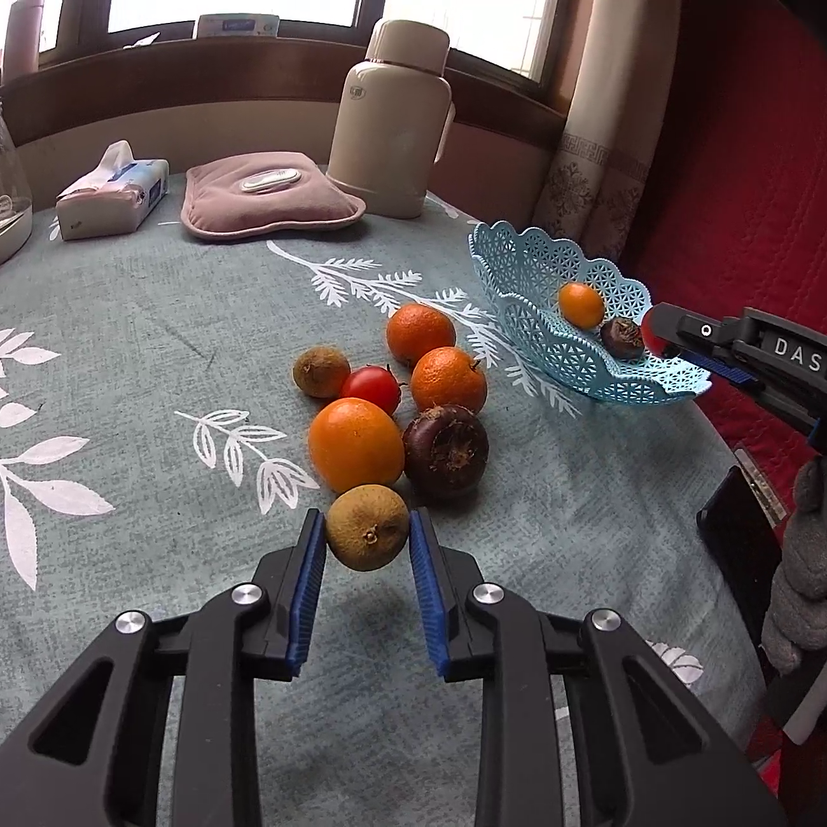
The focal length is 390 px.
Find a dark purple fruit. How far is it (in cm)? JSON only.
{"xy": [446, 450], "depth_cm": 16.3}
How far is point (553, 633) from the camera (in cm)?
6.6
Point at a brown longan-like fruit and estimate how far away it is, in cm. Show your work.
Pixel: (366, 527)
Opposite edges: (350, 490), (387, 564)
Size in pixels = √((387 − 350)² + (564 − 490)²) = 83 px
Physical size ≈ 2.6 cm
Depth = focal length × physical size ÷ size in pixels = 390 × 2.6 ÷ 83 = 12.2 cm
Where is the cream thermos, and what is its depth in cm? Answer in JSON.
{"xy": [397, 121], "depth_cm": 32.5}
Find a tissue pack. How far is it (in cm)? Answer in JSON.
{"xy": [112, 191], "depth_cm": 26.4}
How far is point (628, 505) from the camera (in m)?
0.19
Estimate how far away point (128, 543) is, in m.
0.13
